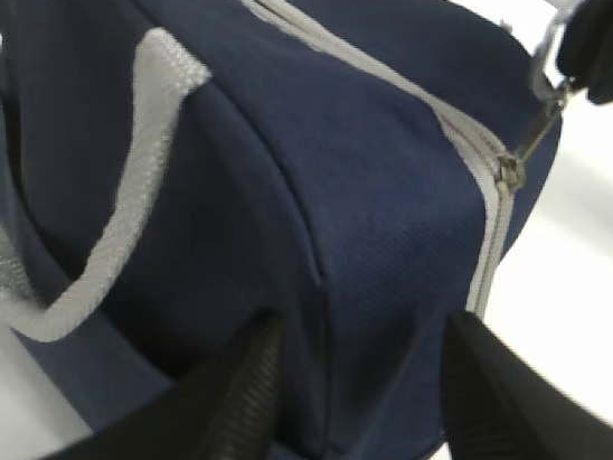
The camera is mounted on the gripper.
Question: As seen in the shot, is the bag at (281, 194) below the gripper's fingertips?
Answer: no

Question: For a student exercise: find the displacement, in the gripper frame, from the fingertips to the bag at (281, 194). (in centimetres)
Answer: 1.7 to the left, 4.0 up and 0.2 back

